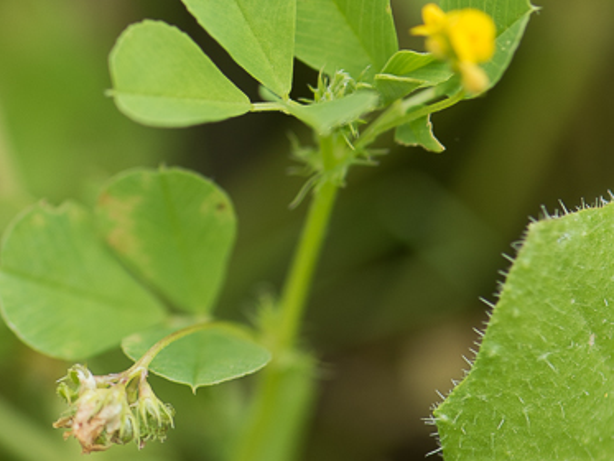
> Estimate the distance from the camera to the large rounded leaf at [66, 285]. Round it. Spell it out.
ten centimetres
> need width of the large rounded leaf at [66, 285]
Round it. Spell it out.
one centimetre
